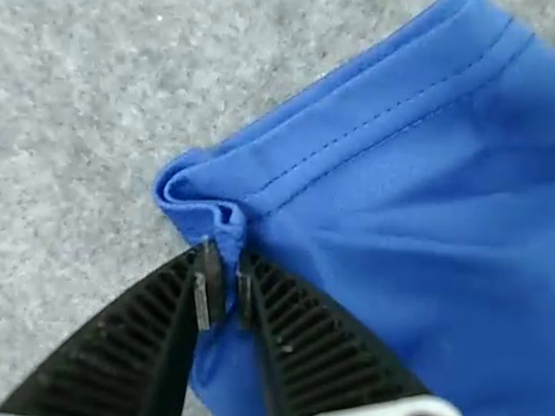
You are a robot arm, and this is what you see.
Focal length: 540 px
the depth at the surface at (x=522, y=144), in centimeters? Leave out the unit.
12.8
The surface at (x=146, y=74) is how far from the camera, in centimeters? Leave out the unit.
12.7
Range to the blue shirt seen at (x=419, y=213), in centimeters? Leave out the unit.
13.2
Checking: how far is the surface at (x=498, y=234) from the blue shirt seen at (x=419, y=213), in centimeters? Leave out the unit.
1.9
What is the depth value of the surface at (x=408, y=81), in centimeters? Leave out the unit.
12.6
depth from camera for the surface at (x=476, y=347)
I need it in centimeters. Leave out the unit.
13.6
camera to the surface at (x=47, y=44) distance pls
I need it in centimeters. Leave out the unit.
12.3
Length of the straight line joining the surface at (x=218, y=79) and the surface at (x=408, y=81), in centimeters? Leave out the unit.
4.5
